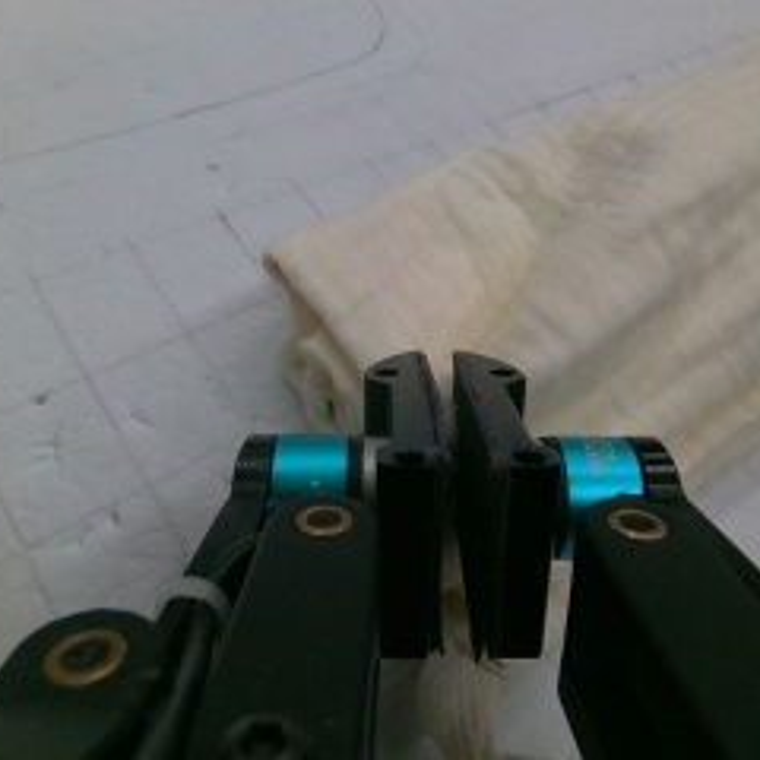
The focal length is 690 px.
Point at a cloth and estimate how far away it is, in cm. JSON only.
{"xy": [669, 251], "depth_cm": 11.9}
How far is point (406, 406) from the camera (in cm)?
8.6
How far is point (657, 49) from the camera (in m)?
0.219
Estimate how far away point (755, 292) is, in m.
0.124
